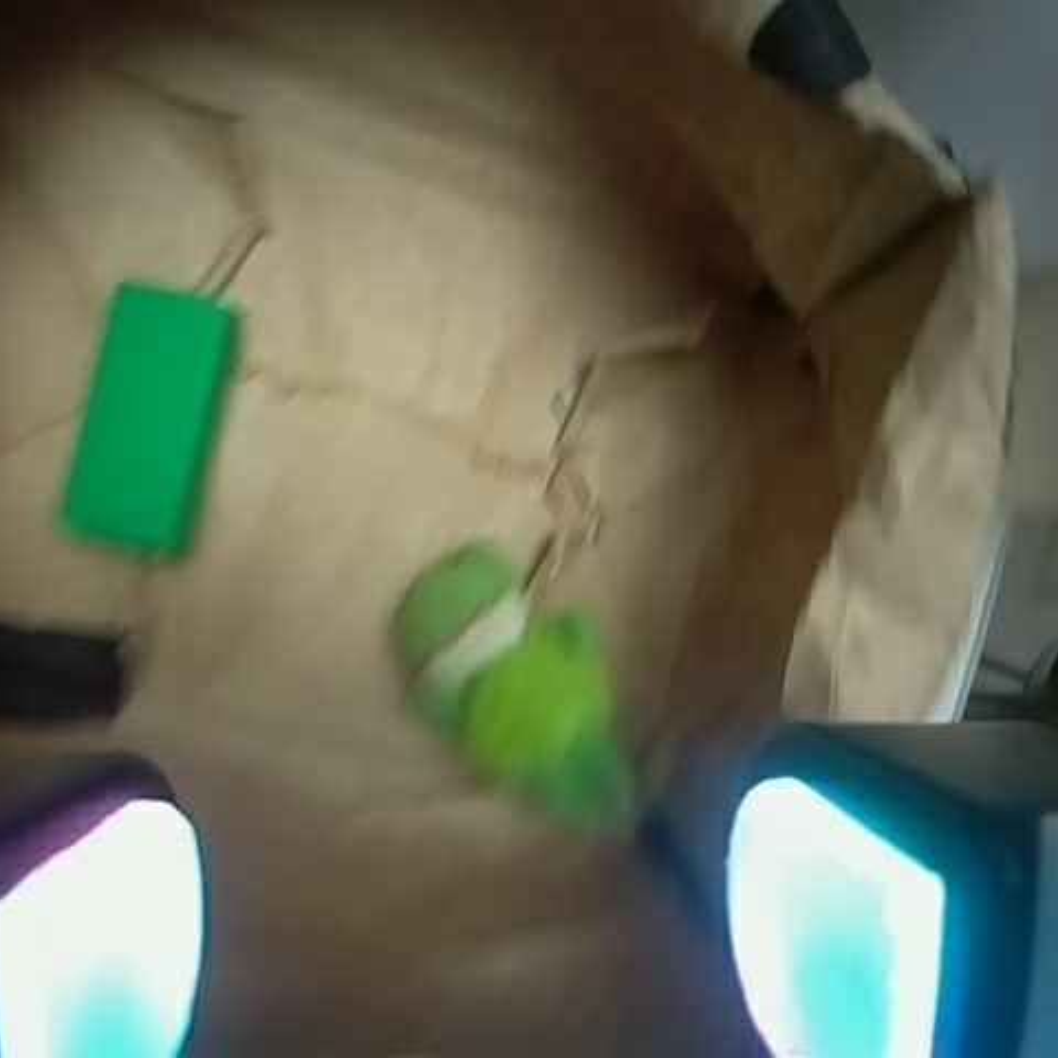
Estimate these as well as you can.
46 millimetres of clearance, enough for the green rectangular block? Yes
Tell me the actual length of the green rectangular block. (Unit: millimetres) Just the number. 64
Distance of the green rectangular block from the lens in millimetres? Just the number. 177
